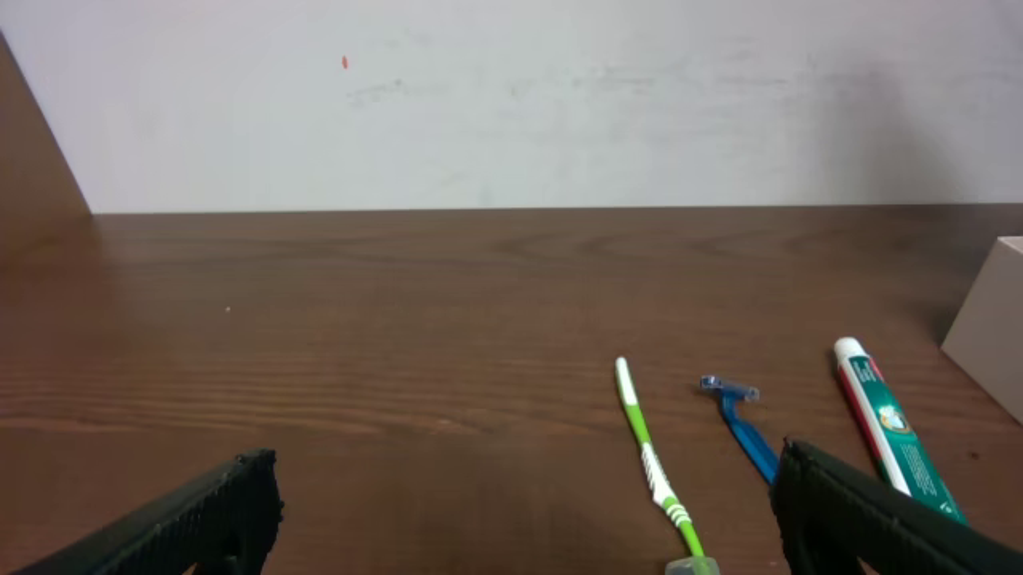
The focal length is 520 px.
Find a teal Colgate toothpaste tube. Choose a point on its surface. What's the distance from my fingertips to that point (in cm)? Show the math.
Where the fingertips would meet: pixel (509, 472), depth ≈ 9.5 cm
Teal Colgate toothpaste tube: pixel (903, 462), depth ≈ 27.5 cm
Forward = object depth - fingertip depth = 27.5 - 9.5 = 18.0 cm
Right of the fingertips ≈ 20.9 cm
Down from the fingertips ≈ 5.9 cm
Total distance = √(forward² + right² + down²) = √(18.0² + 20.9² + 5.9²) = 28.2 cm
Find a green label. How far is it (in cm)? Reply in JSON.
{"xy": [929, 489], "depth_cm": 26.3}
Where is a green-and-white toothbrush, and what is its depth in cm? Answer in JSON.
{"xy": [651, 465], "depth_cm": 28.7}
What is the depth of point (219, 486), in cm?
7.8
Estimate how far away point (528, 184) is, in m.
0.601
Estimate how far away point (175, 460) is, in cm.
30.9
